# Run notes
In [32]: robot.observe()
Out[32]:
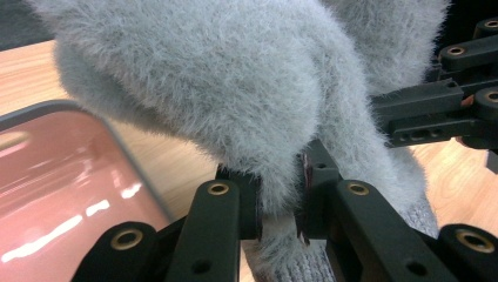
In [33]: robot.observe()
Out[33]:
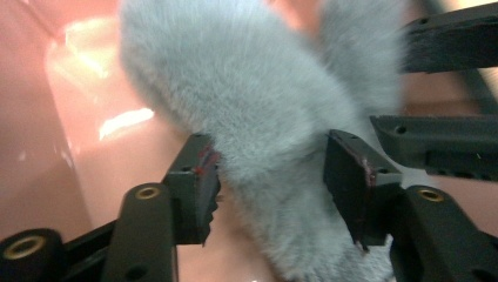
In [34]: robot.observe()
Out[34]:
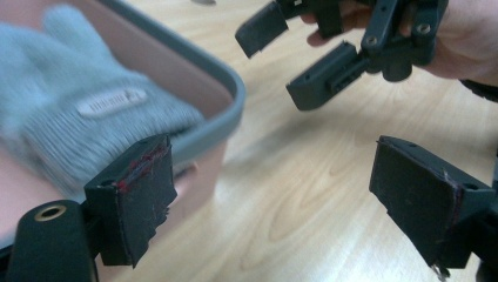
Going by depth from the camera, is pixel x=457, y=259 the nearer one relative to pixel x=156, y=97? Yes
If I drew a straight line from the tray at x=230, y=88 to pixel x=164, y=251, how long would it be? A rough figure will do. 11 cm
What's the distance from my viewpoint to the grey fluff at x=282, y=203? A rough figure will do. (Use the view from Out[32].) 9 cm
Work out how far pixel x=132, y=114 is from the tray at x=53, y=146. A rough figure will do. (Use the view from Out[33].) 4 cm
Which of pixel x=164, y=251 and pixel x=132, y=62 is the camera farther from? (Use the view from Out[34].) Pixel x=132, y=62
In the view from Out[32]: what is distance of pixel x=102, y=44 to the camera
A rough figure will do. 7 cm
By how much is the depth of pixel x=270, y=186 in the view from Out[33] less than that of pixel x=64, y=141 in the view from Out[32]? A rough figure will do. 15 cm
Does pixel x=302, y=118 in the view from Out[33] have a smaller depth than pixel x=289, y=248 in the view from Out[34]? Yes
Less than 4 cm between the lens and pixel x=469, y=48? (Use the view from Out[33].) No
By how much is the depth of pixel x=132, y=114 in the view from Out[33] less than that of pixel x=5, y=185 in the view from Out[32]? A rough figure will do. 7 cm
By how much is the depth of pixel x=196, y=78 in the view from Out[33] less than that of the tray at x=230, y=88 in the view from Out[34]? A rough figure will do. 6 cm
